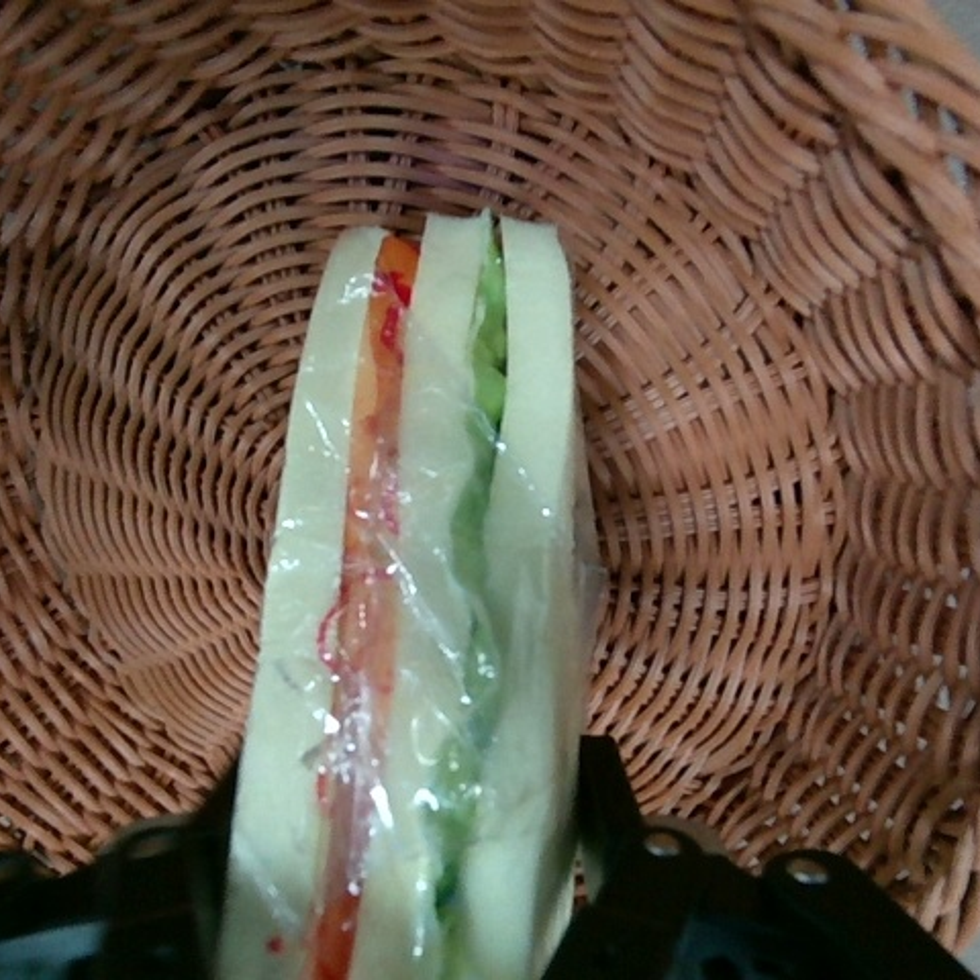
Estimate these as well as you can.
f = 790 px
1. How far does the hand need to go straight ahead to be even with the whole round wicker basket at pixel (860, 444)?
10 millimeters.
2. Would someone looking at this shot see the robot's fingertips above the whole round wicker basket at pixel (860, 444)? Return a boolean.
False.
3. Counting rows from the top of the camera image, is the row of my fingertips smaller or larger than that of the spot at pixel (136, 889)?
The row number is smaller for the fingertips.
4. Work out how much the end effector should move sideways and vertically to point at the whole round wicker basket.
85 millimeters right and 63 millimeters up, then it's aligned.
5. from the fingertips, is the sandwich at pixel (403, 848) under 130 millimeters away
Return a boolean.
True
